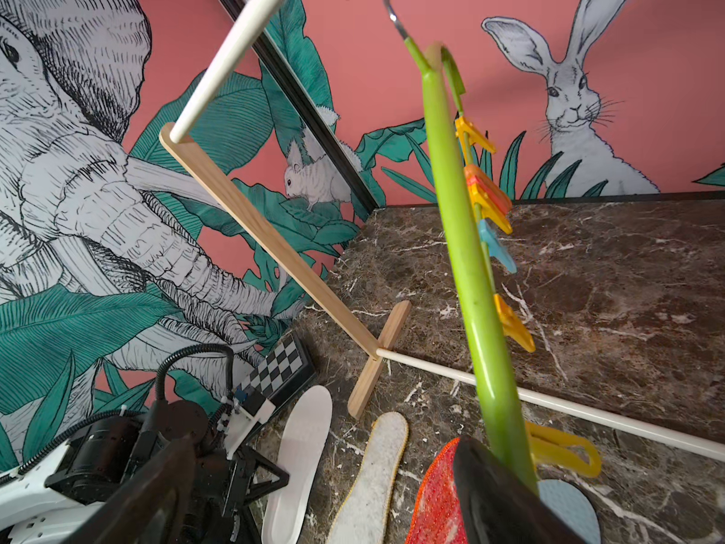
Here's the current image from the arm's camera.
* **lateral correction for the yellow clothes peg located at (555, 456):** Right.
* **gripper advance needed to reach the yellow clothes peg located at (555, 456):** 1.8 cm.
